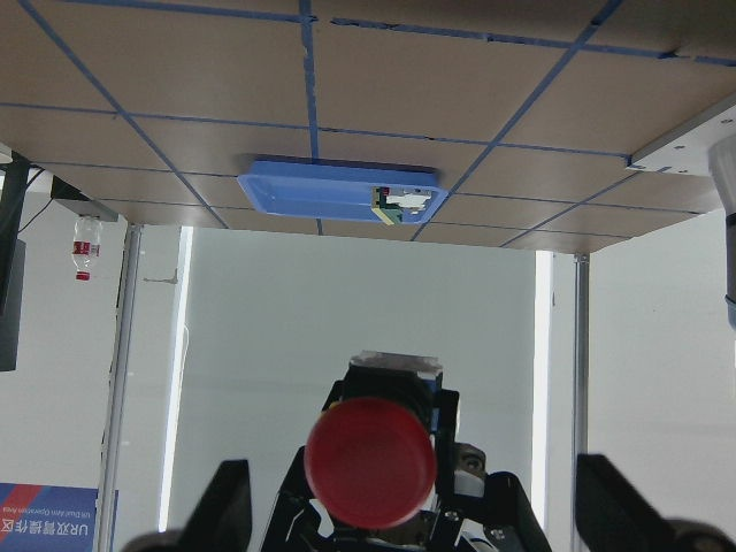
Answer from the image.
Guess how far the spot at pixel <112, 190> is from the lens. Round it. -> 105 cm
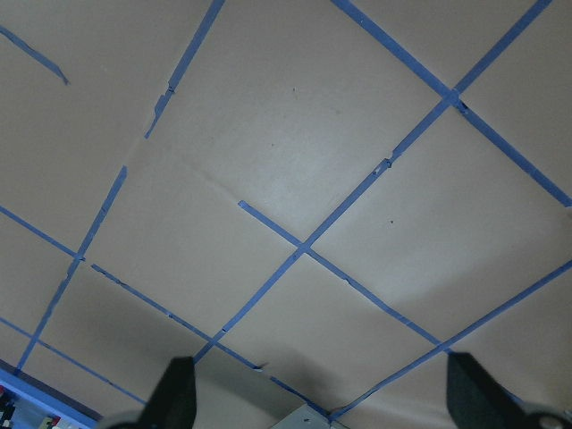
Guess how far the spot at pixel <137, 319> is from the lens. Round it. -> 66 cm
